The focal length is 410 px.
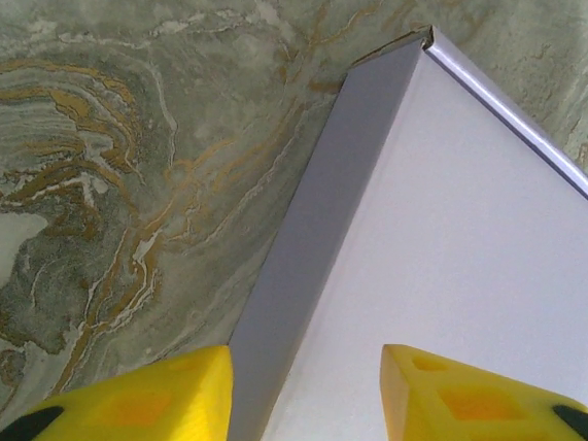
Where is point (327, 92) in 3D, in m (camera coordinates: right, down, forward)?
(0.012, -0.046, 0.145)

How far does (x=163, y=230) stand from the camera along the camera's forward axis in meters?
0.12

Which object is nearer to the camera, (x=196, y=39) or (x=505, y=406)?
(x=505, y=406)

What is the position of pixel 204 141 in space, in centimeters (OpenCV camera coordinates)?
(-2.8, -2.5, 12.7)

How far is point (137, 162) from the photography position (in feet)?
0.39

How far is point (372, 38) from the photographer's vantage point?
0.15 metres

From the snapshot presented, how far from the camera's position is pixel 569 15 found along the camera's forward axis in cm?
20.4

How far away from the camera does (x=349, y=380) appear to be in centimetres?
11.1

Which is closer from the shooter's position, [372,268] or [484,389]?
[484,389]

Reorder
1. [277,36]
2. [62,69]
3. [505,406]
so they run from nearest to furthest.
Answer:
[505,406]
[62,69]
[277,36]

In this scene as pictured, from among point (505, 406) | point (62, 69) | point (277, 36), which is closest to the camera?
point (505, 406)

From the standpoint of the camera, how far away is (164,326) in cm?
12.7

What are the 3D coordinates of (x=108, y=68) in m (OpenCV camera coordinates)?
(-0.052, -0.043, 0.113)

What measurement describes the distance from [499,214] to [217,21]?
0.364 ft

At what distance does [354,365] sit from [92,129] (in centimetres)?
9.8

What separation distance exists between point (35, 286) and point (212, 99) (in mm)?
74

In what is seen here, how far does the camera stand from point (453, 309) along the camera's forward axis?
0.13m

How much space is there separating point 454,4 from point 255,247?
0.13 meters

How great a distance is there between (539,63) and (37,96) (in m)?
0.21

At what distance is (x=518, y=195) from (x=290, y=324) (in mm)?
91

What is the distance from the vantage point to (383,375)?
0.297 ft

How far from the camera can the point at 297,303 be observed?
0.11 meters

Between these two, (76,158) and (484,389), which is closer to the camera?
(484,389)
